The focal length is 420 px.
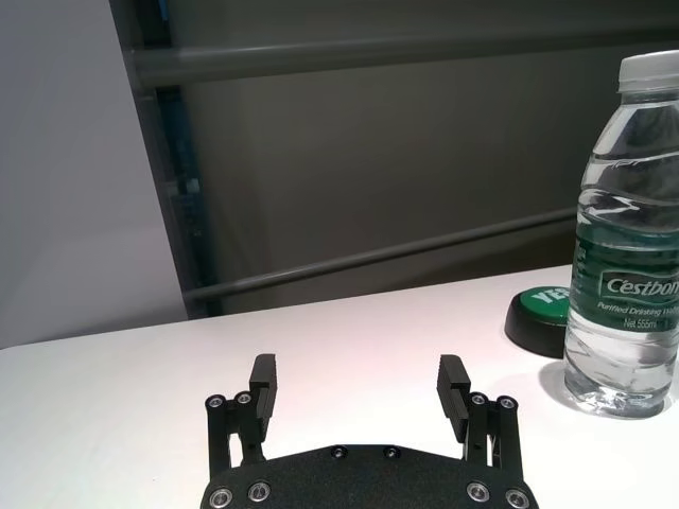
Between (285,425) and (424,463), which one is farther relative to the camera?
(285,425)

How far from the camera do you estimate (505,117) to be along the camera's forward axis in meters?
0.94

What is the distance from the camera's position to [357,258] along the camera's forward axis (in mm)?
756

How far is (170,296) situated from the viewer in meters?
0.50

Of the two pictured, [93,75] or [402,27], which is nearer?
[93,75]

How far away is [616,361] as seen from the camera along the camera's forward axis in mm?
259

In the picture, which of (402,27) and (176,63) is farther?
(402,27)

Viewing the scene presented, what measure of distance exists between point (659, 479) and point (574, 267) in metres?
0.13

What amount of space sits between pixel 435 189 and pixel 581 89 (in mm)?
422

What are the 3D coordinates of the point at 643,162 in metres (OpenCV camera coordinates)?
(0.172, -0.051, 0.230)

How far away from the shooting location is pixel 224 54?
557mm

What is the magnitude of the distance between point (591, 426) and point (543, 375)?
2.27 inches

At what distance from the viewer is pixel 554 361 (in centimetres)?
34.2

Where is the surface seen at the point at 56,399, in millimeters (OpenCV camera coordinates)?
(-250, 130, 368)

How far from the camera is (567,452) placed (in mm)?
255

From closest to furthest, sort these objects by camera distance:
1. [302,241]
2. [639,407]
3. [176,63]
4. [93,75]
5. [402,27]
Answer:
[639,407]
[93,75]
[176,63]
[402,27]
[302,241]

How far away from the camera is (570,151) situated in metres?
1.00

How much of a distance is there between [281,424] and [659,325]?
0.26 m

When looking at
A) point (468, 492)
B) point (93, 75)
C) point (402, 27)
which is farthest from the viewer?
point (402, 27)

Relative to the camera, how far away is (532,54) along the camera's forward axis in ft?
2.99

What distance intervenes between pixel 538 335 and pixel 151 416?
1.069 ft

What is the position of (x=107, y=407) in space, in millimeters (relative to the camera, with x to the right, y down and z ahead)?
(-194, 131, 349)

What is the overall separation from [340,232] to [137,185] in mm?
521
